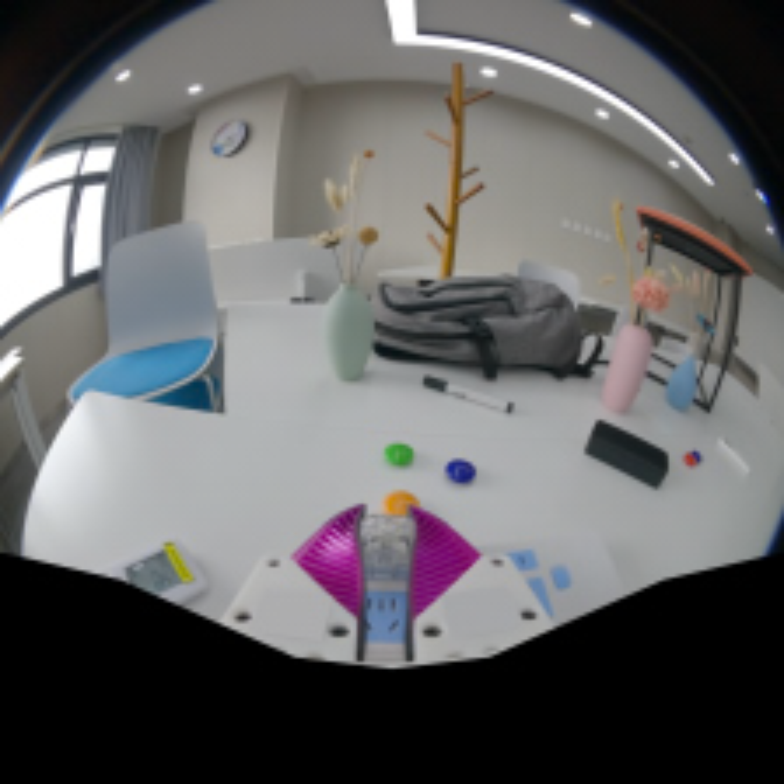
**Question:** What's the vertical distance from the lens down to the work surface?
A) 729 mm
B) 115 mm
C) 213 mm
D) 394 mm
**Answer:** C

